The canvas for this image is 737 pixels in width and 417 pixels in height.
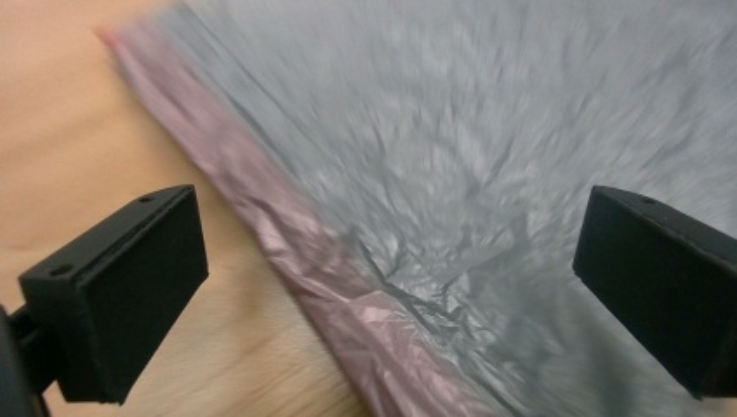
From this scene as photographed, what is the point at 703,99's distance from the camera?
13.3cm

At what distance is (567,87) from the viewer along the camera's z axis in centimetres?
13.5

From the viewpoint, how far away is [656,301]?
68 millimetres

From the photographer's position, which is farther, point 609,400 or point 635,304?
point 609,400

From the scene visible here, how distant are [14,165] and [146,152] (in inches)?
1.63

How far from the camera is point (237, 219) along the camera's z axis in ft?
0.37

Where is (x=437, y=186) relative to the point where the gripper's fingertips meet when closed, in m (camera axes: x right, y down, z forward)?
(0.017, -0.002, 0.011)

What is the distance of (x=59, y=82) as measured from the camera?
13.5cm

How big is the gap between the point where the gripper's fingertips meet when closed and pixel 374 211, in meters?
0.01

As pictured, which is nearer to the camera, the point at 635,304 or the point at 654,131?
the point at 635,304

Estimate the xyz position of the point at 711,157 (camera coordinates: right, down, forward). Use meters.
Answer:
(0.113, -0.017, 0.123)

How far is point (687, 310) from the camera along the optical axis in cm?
6.2

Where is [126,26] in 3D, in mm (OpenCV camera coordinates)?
(-95, -71, 147)

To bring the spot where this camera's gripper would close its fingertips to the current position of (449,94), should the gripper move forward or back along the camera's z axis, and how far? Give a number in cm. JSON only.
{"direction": "forward", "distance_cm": 2.6}

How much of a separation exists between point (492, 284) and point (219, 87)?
113mm

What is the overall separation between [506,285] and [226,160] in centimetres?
9.2

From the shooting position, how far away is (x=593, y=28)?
14.7 centimetres

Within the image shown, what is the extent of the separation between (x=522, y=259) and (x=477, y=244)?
0.044 feet

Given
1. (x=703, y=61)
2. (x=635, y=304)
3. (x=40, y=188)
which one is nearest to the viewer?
(x=635, y=304)

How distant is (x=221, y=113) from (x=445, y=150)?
7.8 centimetres

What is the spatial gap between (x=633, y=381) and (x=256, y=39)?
0.16 meters

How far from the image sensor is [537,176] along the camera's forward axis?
120 mm

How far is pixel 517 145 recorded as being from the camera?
125 mm

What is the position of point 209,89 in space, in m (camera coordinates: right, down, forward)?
(-0.057, -0.043, 0.134)

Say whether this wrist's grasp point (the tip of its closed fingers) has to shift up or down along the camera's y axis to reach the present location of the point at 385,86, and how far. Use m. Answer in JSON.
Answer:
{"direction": "up", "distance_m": 0.039}

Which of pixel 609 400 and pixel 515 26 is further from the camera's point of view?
pixel 515 26

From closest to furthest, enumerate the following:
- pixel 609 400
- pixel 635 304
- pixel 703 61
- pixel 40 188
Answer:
pixel 635 304 < pixel 609 400 < pixel 40 188 < pixel 703 61
